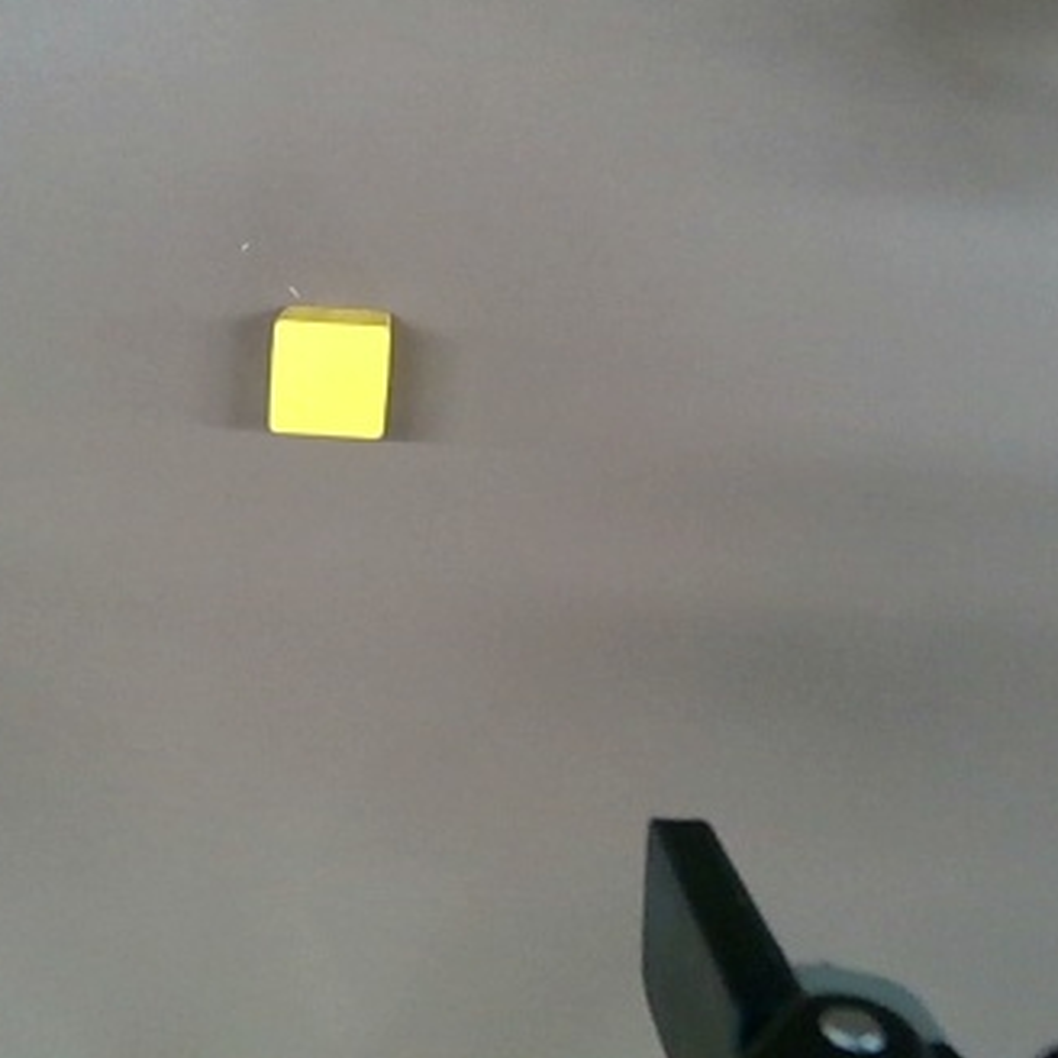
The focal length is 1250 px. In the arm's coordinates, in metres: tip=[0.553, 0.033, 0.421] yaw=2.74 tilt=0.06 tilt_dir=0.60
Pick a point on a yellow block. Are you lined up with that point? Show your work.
Yellow block: pixel (333, 356)
Where the gripper would land: (368, 387)
Offset right in the image ≈ -0.014 m
Offset up in the image ≈ 0.013 m
Image right, in the arm's axes = (cos(yaw), sin(yaw)) = (cos(2.74), sin(2.74)) = (-0.920, 0.391)
Image up, in the arm's axes = (-sin(yaw), cos(yaw)) = (-0.391, -0.920)
Move = offset right * image right + offset up * image up = -0.014 * (-0.920, 0.391) + 0.013 * (-0.391, -0.920) = (0.008, -0.017) m
New position = tip + move = (0.553, 0.033) + (0.008, -0.017) = (0.561, 0.016) m
Length of the move = sqrt(0.008^2 + (-0.017)^2) = 0.019 m
Lined up (within 0.02 m)? 0.019 < 0.02, so yes
